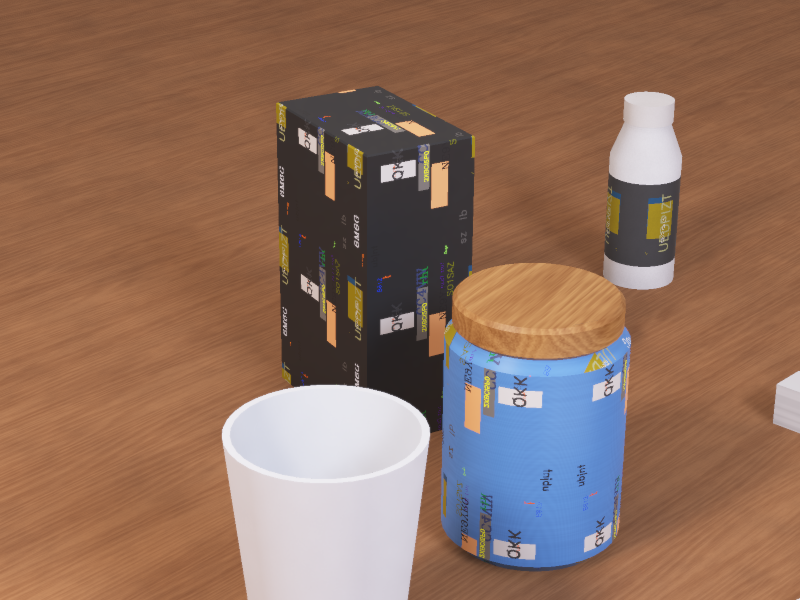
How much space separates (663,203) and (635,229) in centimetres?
2.3

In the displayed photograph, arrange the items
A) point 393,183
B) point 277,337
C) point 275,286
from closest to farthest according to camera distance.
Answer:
1. point 393,183
2. point 277,337
3. point 275,286

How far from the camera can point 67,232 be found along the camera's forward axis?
46.46 inches

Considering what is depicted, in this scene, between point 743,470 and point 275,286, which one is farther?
point 275,286

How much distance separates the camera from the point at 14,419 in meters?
0.94

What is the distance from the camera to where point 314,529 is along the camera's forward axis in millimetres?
665

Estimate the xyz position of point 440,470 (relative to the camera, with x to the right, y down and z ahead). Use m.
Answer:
(0.020, 0.085, 0.893)

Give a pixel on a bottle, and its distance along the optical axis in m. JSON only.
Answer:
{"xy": [643, 195], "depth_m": 1.076}

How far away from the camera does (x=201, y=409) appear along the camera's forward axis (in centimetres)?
95.1

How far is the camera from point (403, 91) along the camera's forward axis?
1.47m

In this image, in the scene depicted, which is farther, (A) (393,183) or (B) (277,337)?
(B) (277,337)

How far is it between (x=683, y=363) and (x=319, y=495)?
1.307 ft

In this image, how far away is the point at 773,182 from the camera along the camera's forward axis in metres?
1.28

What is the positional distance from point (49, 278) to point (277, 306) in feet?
0.49

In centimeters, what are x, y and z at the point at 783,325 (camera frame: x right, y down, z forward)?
(22.5, 1.5, 105.4)

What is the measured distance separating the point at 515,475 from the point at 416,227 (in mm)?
151

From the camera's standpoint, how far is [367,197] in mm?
855

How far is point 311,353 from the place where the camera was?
0.94m
